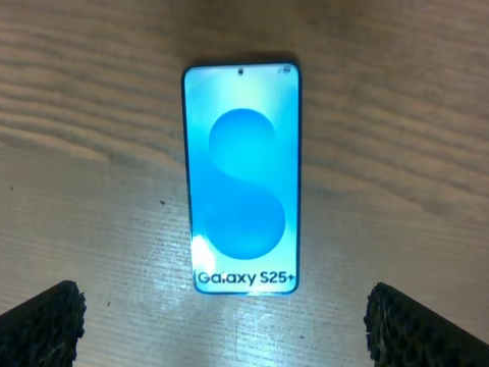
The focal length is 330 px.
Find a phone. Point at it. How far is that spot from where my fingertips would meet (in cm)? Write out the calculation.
Where the fingertips would meet: pixel (224, 301), depth ≈ 9.5 cm
Phone: pixel (241, 98), depth ≈ 20.7 cm
Ahead = object depth − fingertip depth = 20.7 − 9.5 = 11.2 cm
Right of the fingertips ≈ 1.0 cm
Down from the fingertips ≈ -8.7 cm
Distance = √(ahead² + right² + down²) = √(11.2² + 1.0² + (-8.7)²) = 14.2 cm
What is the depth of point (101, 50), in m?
0.21
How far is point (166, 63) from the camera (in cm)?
21.3
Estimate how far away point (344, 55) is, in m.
0.21
